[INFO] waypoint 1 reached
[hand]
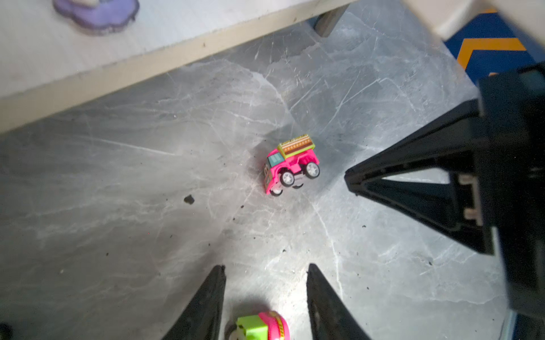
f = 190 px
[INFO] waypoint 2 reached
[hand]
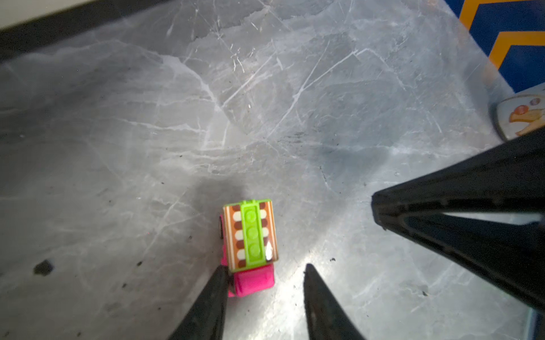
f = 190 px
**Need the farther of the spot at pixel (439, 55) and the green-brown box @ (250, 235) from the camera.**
The spot at pixel (439, 55).

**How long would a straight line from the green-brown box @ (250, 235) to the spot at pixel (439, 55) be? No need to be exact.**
~32 cm.

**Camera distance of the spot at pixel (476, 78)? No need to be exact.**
~26 cm.

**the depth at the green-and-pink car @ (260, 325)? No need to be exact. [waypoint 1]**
~12 cm.

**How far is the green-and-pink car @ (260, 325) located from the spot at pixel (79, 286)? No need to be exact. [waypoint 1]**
~11 cm.

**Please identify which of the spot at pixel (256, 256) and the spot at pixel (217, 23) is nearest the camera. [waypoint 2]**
The spot at pixel (256, 256).

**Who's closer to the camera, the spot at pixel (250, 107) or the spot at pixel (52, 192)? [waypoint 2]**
The spot at pixel (52, 192).

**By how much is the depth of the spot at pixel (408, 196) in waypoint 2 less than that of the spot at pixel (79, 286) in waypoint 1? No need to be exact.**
2 cm.

